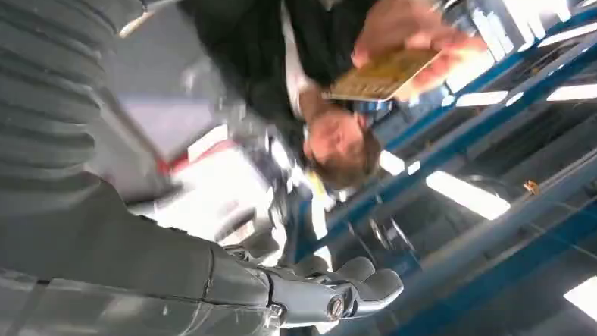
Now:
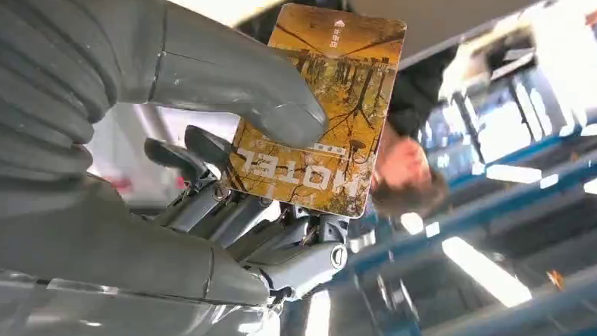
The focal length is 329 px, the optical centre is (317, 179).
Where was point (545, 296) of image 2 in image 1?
[523, 204]
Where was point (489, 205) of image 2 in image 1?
[462, 133]
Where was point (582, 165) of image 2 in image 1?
[544, 76]
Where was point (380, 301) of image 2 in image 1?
[376, 242]
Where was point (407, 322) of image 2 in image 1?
[404, 254]
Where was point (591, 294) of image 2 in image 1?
[562, 194]
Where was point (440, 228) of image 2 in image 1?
[420, 164]
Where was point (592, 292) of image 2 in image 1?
[563, 191]
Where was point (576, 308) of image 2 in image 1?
[551, 209]
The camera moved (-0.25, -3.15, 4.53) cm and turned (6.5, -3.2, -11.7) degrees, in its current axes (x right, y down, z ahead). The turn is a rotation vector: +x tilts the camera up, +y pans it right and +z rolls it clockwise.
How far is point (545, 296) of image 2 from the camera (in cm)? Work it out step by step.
In image 1: (523, 204)
Lens distortion: small
Corrected for the turn = (523, 204) rotated by (-6.5, 3.2, 11.7) degrees = (541, 290)
Shift in y = 290 − 296 = -6 px, too small to triangulate
Estimated depth ≈ 222.6 cm
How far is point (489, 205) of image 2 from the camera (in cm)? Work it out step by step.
In image 1: (462, 133)
Lens distortion: small
Corrected for the turn = (462, 133) rotated by (-6.5, 3.2, 11.7) degrees = (486, 202)
Shift in x = 486 − 489 = -3 px, too small to triangulate
Estimated depth ≈ 412.5 cm
